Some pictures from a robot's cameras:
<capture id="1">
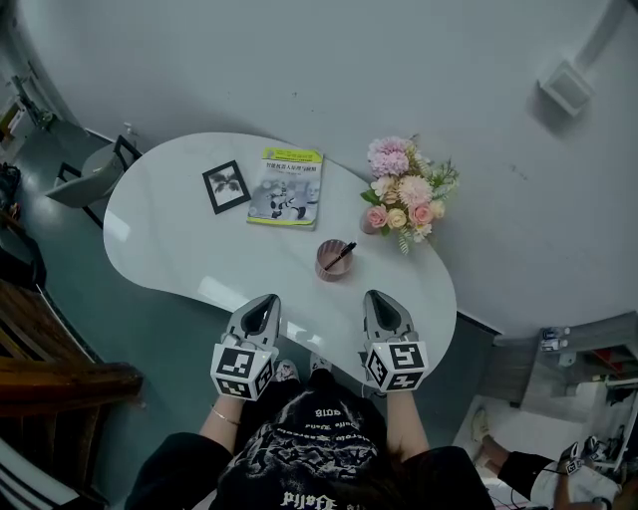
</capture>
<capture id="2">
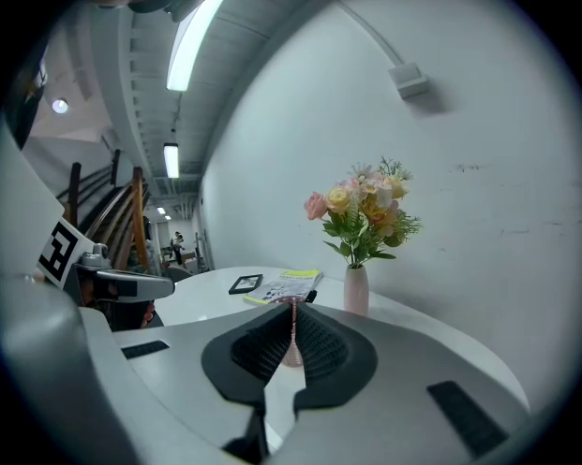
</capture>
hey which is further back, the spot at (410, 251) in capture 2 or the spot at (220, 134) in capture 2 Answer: The spot at (220, 134) in capture 2 lies farther out.
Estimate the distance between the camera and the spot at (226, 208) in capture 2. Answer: About 1.496 m from the camera.
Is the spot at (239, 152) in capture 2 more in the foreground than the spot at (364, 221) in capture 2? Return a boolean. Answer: False
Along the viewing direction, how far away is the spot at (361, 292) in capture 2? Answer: The spot at (361, 292) in capture 2 sits about 0.271 m away.
